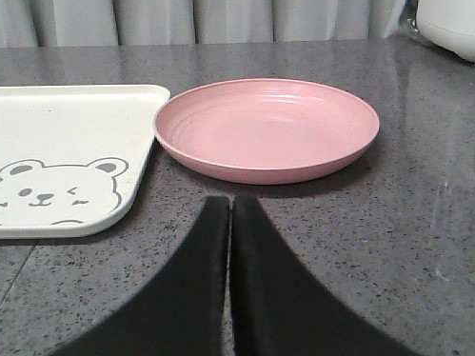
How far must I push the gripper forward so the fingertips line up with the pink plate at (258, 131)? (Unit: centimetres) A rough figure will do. 30 centimetres
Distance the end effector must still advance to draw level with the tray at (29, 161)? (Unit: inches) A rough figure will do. 10 inches
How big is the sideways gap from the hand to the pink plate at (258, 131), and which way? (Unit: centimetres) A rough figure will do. right by 3 centimetres
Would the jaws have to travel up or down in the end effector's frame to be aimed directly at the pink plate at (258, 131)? down
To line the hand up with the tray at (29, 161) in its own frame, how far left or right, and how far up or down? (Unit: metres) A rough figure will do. left by 0.17 metres / down by 0.11 metres
